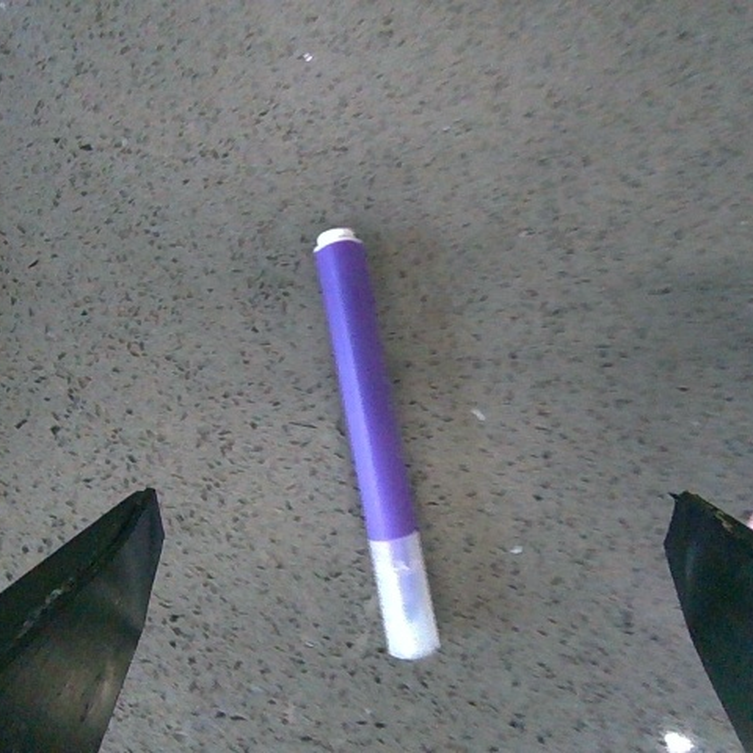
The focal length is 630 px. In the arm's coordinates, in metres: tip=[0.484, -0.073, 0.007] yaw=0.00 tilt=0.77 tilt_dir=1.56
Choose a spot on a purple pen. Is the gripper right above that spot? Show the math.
Purple pen: pixel (372, 427)
Going straight down, the gripper lands at: (373, 527)
Error right in the picture ≈ 0.000 m
Error up in the picture ≈ 0.029 m
Picture right, in the arm's axes = (cos(yaw), sin(yaw)) = (cos(0.00), sin(0.00)) = (1.000, 0.000)
Picture up, in the arm's axes = (-sin(yaw), cos(yaw)) = (0.000, 1.000)
Move = error right · picture right + error up · picture up = 0.000 · (1.000, 0.000) + 0.029 · (0.000, 1.000) = (0.000, 0.029) m
Target = tip + move = (0.484, -0.073) + (0.000, 0.029) = (0.484, -0.044) m
Distance to move = √(0.000² + 0.029²) = 0.029 m
Lined up (within 0.02 m)? 0.029 ≥ 0.02, so no
